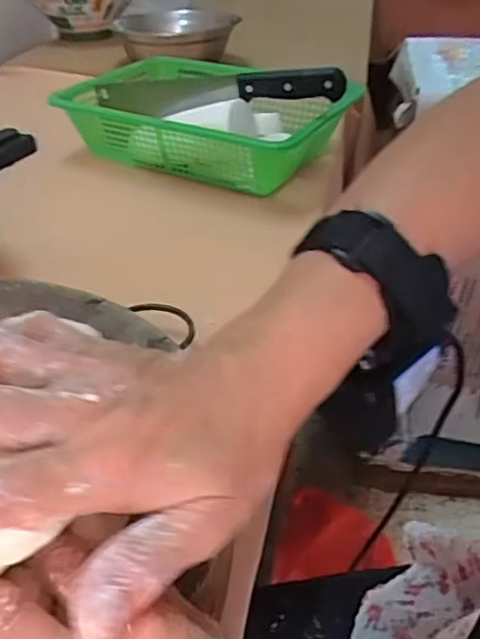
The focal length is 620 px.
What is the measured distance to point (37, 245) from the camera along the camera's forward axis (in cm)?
62.1

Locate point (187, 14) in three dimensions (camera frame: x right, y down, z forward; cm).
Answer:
(-8.9, -50.9, 101.4)

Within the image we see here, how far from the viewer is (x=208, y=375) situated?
0.233 m

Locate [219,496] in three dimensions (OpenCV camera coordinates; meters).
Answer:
(-0.007, 0.058, 0.205)

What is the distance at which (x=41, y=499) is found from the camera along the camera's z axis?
184mm

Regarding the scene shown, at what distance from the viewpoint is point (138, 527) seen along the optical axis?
0.196 metres

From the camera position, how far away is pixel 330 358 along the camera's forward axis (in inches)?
9.84

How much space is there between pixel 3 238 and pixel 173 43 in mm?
461

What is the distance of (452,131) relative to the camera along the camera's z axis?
295 millimetres

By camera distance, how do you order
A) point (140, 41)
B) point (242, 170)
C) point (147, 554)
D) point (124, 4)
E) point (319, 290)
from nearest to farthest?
1. point (147, 554)
2. point (319, 290)
3. point (242, 170)
4. point (140, 41)
5. point (124, 4)

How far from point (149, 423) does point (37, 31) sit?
1138 mm

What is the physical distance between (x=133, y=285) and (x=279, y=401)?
1.477 ft

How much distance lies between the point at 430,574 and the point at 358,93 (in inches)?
19.60

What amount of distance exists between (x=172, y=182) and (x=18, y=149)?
7.88 inches

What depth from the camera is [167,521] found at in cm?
19.8

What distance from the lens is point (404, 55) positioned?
0.968 m

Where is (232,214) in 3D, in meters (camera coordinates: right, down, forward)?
(-0.008, -0.107, 0.623)

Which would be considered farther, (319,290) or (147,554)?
(319,290)

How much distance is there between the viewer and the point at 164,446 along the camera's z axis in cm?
20.3

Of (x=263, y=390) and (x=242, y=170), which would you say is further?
(x=242, y=170)

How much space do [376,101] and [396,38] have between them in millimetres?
1517

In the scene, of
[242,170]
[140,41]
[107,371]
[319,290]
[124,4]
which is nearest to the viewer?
[107,371]

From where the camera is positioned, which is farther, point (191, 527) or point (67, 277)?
point (67, 277)
